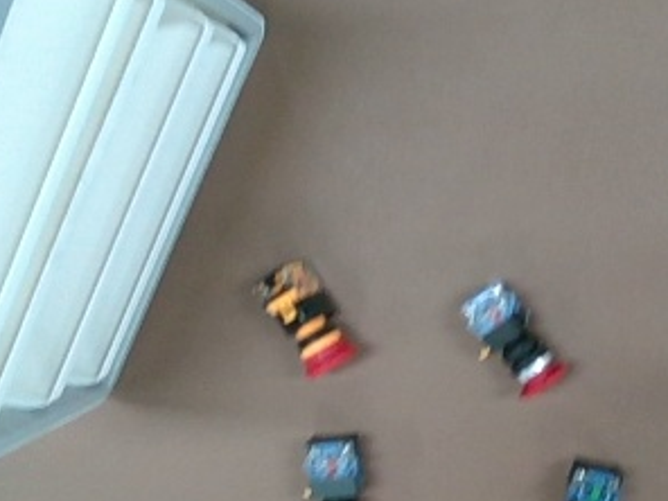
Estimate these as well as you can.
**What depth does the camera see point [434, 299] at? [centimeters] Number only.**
60.5

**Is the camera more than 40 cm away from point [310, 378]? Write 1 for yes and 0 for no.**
1

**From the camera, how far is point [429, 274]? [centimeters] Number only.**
60.5

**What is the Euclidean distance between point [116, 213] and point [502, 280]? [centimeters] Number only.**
25.0

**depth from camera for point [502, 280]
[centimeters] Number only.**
59.5

